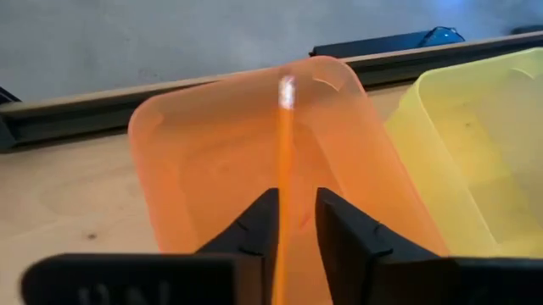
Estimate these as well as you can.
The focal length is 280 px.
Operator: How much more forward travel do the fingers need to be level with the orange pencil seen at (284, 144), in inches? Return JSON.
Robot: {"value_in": 3.9}
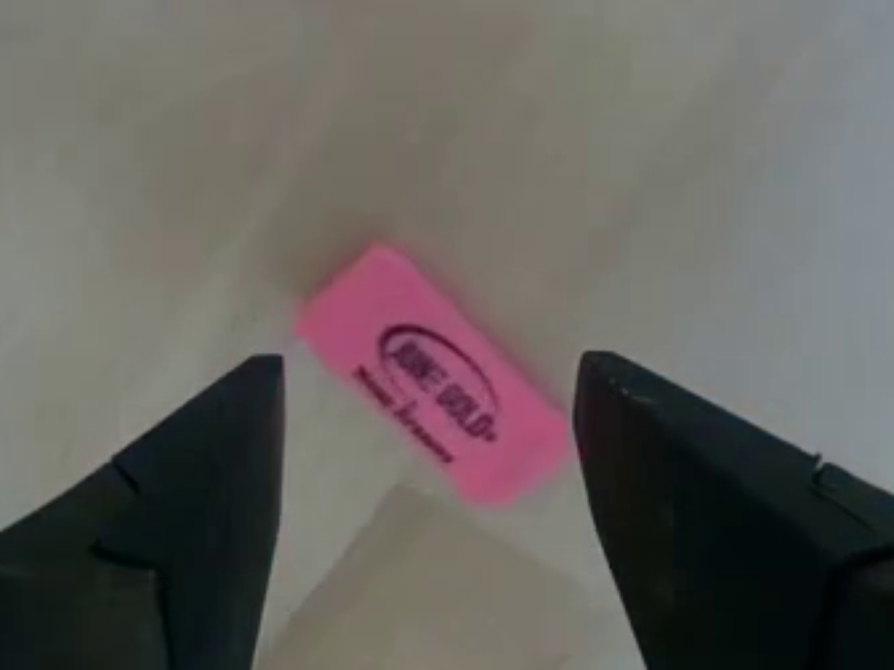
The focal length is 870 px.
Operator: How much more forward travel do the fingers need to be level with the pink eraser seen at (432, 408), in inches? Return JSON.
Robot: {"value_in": 0.8}
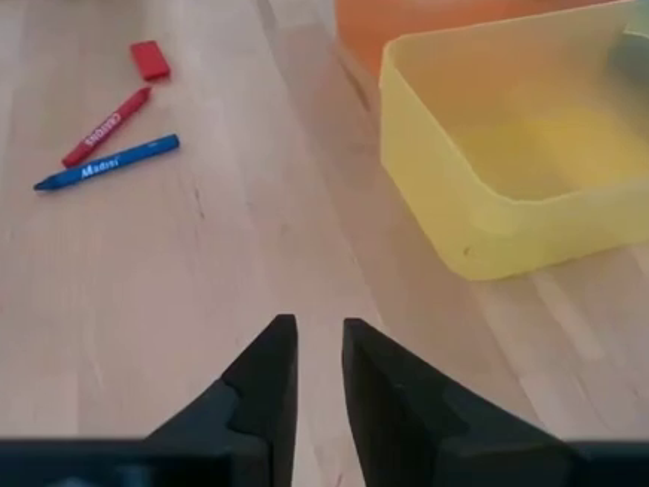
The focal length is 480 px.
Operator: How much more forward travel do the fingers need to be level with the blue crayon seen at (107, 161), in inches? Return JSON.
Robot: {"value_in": 7.5}
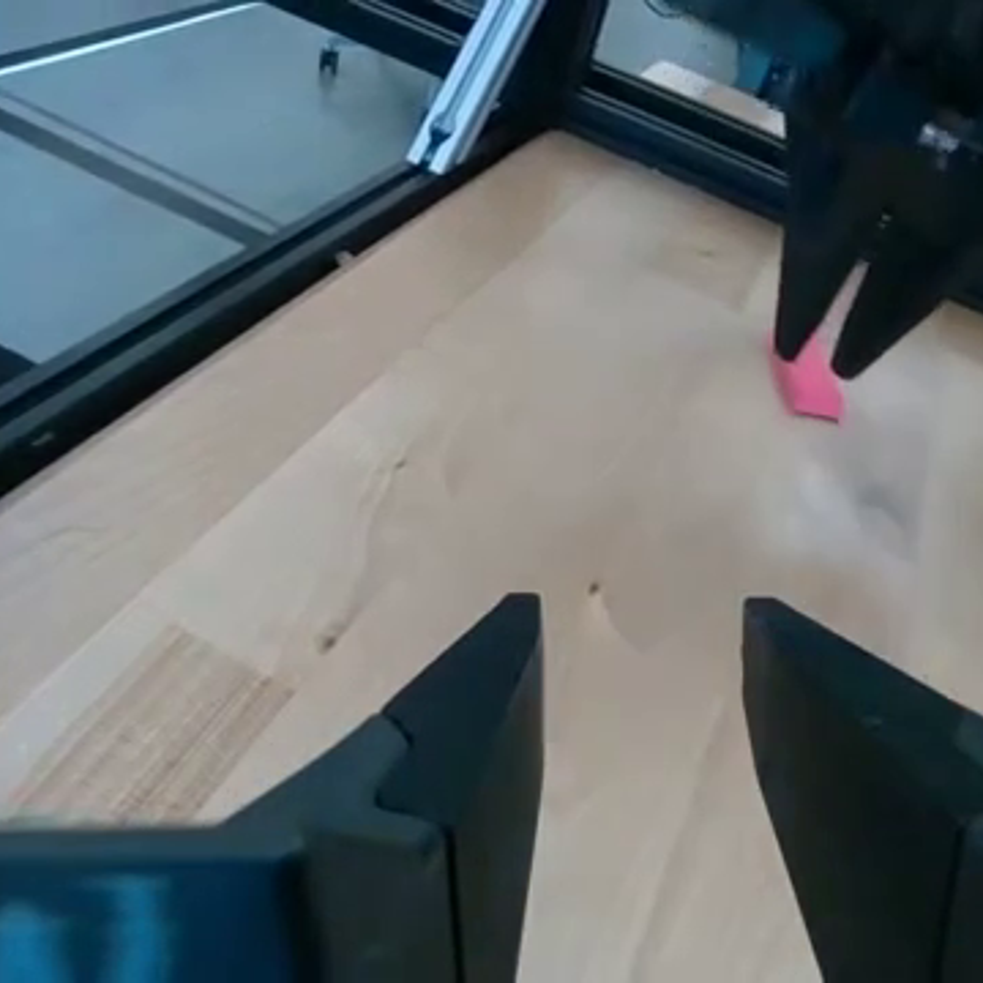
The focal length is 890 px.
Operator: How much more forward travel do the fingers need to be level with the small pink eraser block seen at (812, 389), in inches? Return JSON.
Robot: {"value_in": 10.2}
